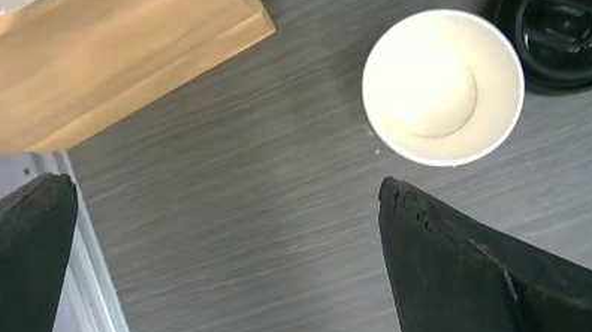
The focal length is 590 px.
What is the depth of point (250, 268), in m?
0.46
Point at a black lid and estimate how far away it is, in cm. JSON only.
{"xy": [568, 15], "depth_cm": 37.3}
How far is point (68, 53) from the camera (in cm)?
29.6
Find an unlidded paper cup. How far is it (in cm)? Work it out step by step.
Pixel: (441, 90)
Edge pixels: (362, 88), (523, 88)
Size in the image = 523 - 362 = 161 px
True size ≈ 8.7 cm
Depth = focal length × true size / size in the image = 590 × 8.7 / 161 = 31.9 cm
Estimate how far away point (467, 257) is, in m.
0.09
